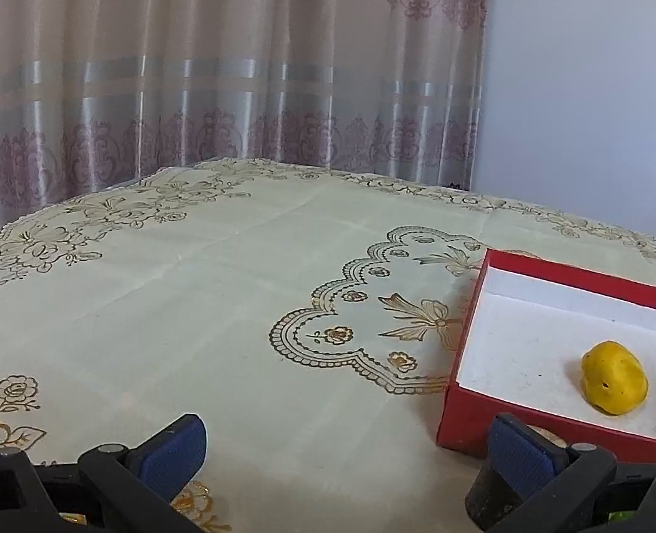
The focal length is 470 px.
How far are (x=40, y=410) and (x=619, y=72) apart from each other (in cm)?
137.1

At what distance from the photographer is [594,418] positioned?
0.688 ft

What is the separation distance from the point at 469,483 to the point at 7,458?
170 millimetres

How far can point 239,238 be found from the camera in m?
0.43

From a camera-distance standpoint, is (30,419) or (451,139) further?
(451,139)

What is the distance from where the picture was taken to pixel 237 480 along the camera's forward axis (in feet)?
0.57

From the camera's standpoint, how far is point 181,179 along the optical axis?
2.161ft

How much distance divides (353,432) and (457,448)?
48 mm

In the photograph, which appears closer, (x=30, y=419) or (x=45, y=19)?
(x=30, y=419)

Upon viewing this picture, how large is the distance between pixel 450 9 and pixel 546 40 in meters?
0.29

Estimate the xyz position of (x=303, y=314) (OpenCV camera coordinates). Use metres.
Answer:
(-0.016, 0.031, 0.305)

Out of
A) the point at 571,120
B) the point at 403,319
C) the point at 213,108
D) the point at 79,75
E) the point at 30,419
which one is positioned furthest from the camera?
the point at 571,120

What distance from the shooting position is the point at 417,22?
45.14 inches

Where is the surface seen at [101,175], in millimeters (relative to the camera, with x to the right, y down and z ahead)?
(-415, -173, 779)

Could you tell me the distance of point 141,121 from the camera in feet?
2.55

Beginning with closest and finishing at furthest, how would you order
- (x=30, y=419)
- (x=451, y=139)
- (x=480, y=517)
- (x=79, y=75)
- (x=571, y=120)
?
(x=480, y=517)
(x=30, y=419)
(x=79, y=75)
(x=571, y=120)
(x=451, y=139)

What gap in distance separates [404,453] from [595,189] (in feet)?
4.02

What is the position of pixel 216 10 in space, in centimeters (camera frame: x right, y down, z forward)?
(-22.9, -52.5, 83.5)

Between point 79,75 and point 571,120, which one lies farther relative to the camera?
point 571,120

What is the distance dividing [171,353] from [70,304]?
0.352ft

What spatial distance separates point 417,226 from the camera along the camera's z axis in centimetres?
50.4

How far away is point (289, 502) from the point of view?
0.16 metres

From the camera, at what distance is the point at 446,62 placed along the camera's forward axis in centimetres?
124.9
